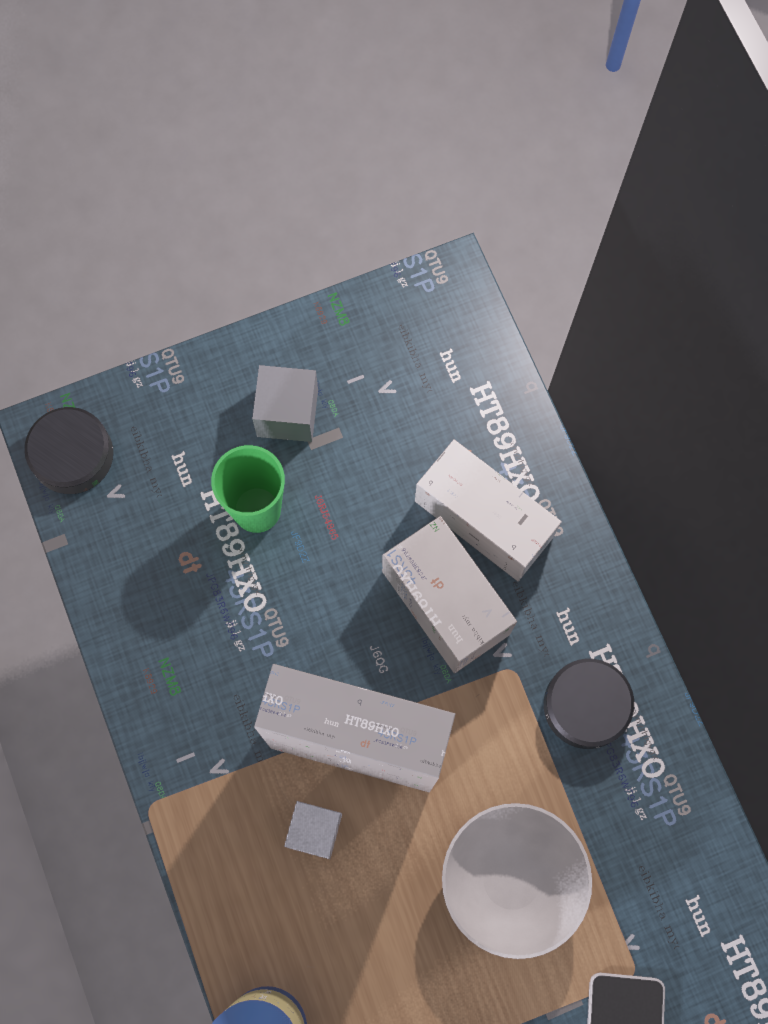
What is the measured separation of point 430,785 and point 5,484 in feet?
4.28

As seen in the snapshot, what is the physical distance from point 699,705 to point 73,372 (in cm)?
118.0

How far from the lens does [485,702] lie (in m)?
1.36

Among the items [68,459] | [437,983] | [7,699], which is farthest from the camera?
[7,699]

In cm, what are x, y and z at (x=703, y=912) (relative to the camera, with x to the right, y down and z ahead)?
(30.4, 38.1, 131.1)

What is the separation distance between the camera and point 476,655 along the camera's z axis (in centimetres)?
134.6

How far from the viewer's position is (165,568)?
4.571ft

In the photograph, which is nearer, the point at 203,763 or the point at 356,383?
the point at 203,763

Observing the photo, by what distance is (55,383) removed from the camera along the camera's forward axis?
2369 millimetres

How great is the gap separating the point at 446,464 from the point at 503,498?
0.07 metres

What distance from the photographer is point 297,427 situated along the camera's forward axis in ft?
4.55

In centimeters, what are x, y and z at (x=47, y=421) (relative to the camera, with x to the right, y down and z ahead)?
(-34.1, -9.2, 139.6)

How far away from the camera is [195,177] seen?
247.2 centimetres

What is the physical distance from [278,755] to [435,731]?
9.71 inches

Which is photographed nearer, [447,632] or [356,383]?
[447,632]

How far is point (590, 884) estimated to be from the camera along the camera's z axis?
1.27 meters

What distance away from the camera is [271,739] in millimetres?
1233
